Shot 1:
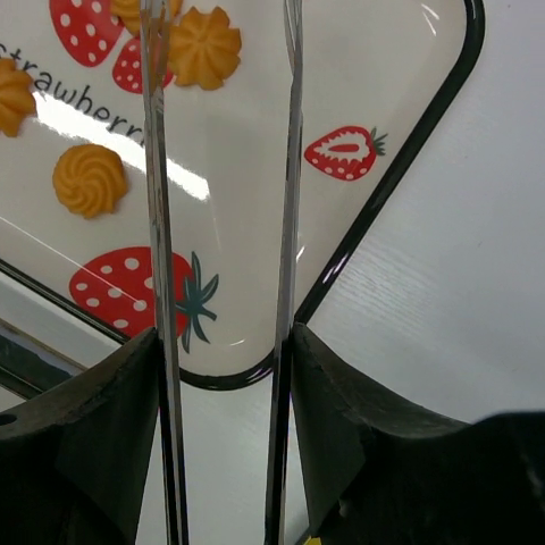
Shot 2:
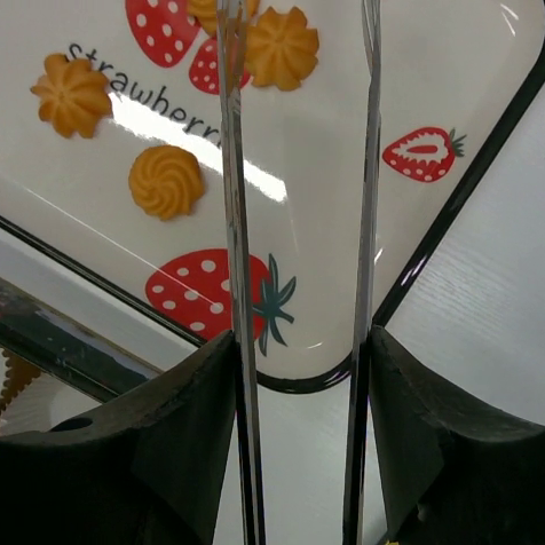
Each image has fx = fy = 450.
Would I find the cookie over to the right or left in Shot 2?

Left

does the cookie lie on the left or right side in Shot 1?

Left

